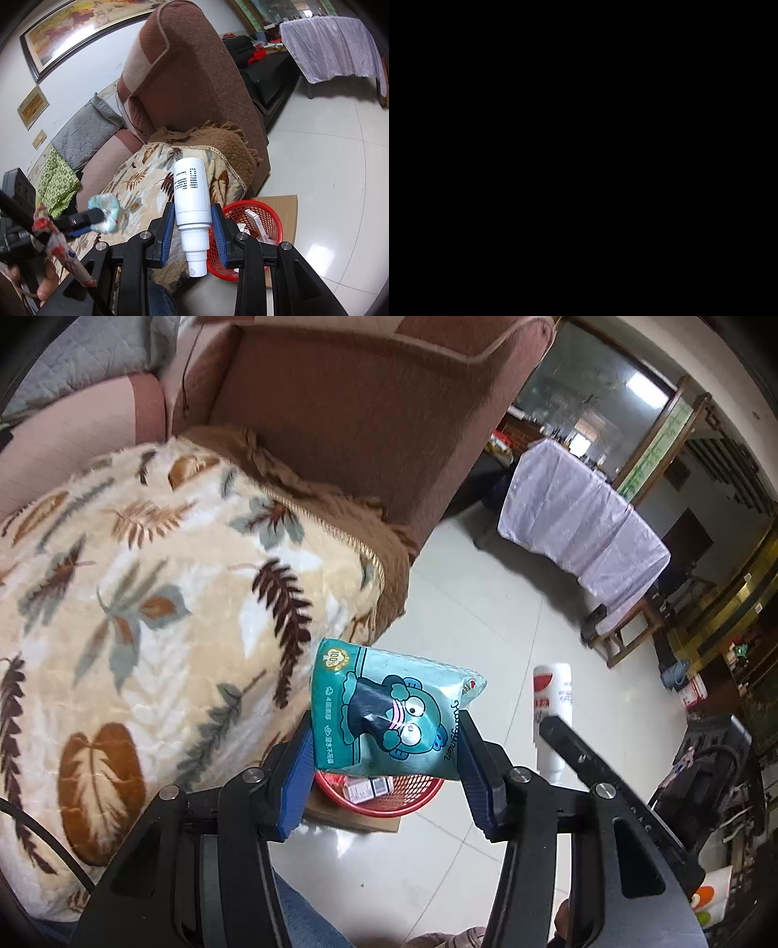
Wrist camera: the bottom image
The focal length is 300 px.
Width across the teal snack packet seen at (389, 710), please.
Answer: 54 mm
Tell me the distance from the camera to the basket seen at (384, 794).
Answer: 443 mm
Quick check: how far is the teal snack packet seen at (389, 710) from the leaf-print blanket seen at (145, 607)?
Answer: 305 mm
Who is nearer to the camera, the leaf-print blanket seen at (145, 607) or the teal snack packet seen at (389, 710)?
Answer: the teal snack packet
